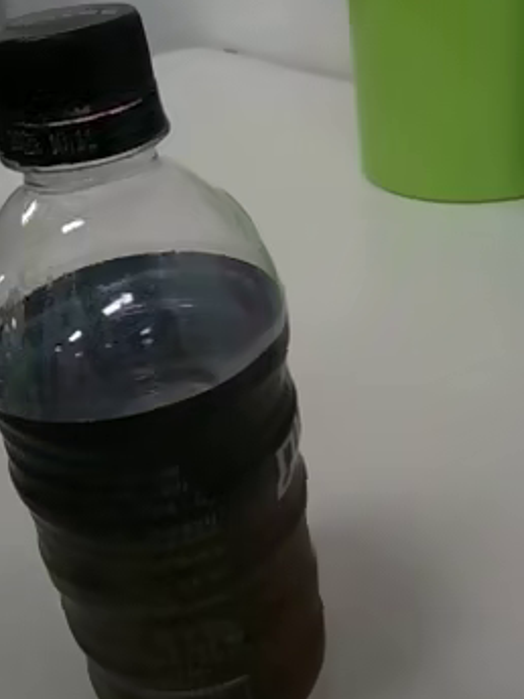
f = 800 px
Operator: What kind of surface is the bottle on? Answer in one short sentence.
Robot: It is on a smooth, plain white surface.
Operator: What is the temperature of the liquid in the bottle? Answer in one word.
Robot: Unknown
Operator: What depth would a depth sensor at the camera report for the black cap at (72, 80)?
Robot: 13.2 cm.
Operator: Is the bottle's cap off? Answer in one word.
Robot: No
